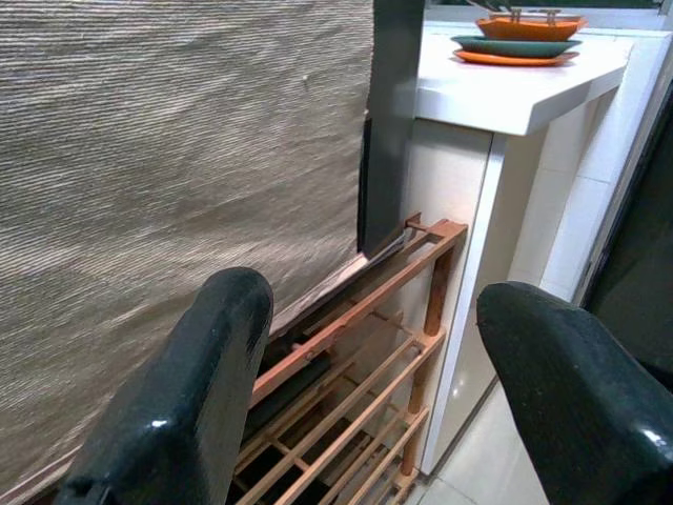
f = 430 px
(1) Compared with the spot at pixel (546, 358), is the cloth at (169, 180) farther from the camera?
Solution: yes
